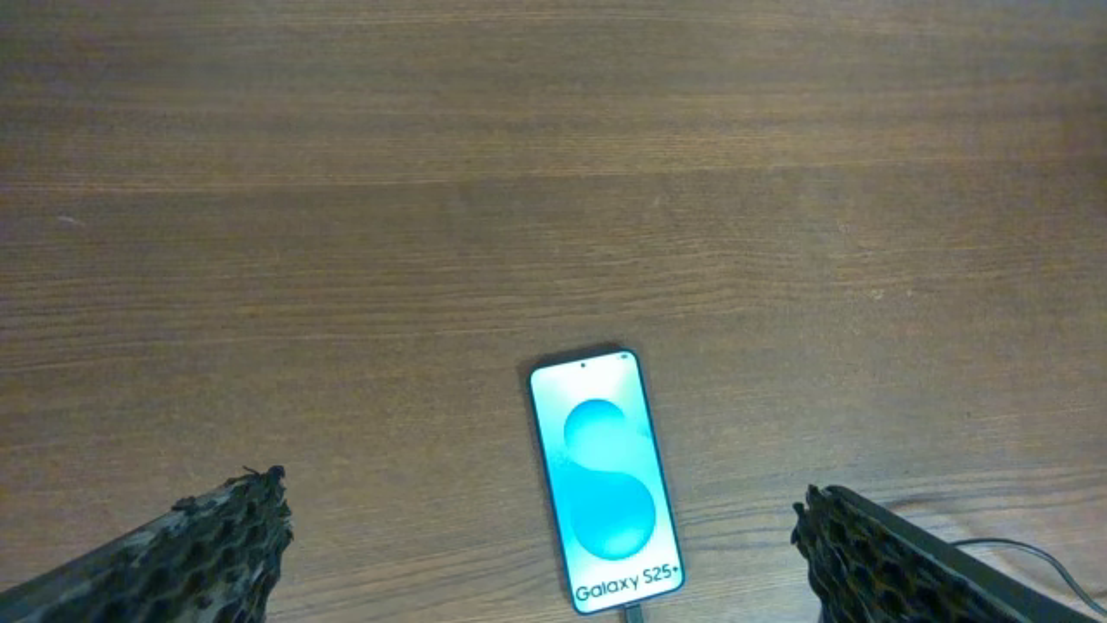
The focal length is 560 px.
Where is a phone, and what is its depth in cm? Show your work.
Location: (609, 494)
Edge pixels: (551, 491), (661, 467)
Size in the image = sqrt((661 - 551)**2 + (491 - 467)**2) = 113 px
Real size ~ 7.4 cm
Distance from the camera = focal length * real size / size in the image = 560 * 7.4 / 113 = 36.7 cm
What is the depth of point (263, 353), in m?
0.350
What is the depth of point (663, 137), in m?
0.416
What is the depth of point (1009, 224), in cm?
45.4
